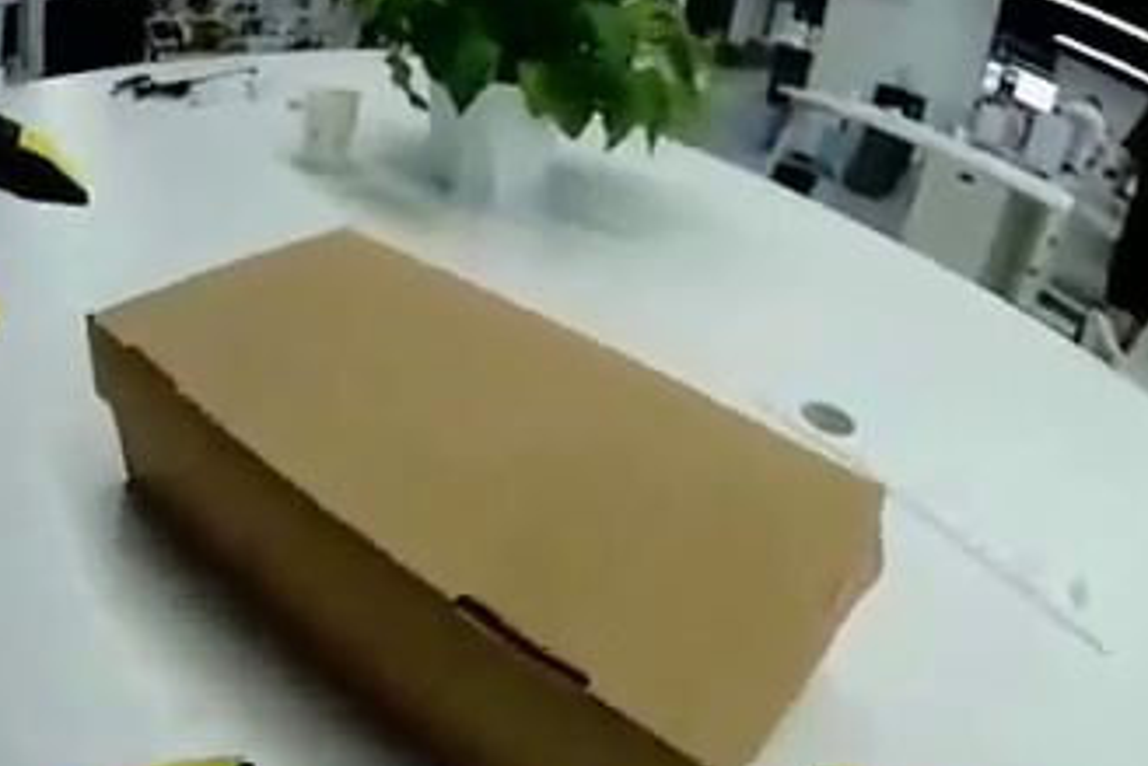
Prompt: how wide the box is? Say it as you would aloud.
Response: Sixteen centimetres.

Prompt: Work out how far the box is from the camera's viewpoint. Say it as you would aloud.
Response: Twenty centimetres.

